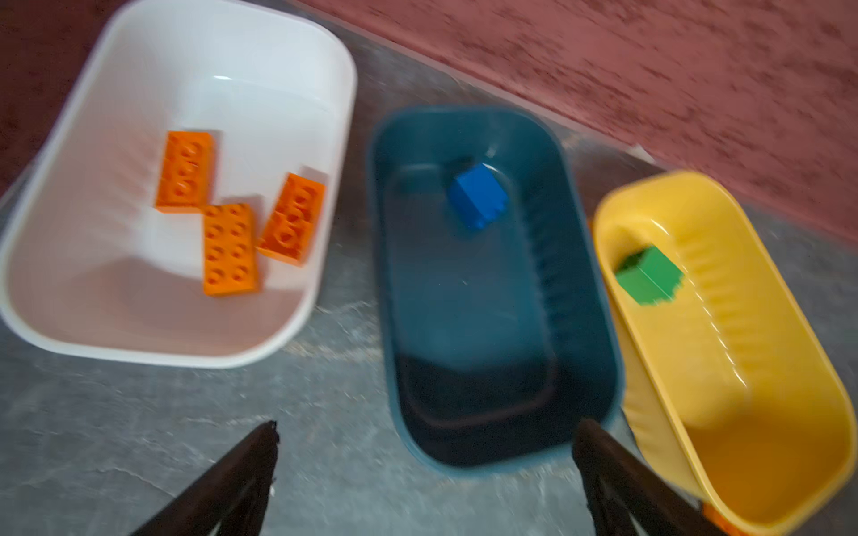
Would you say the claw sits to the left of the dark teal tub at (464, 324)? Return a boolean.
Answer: True
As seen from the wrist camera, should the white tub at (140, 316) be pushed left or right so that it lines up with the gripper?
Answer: Right.
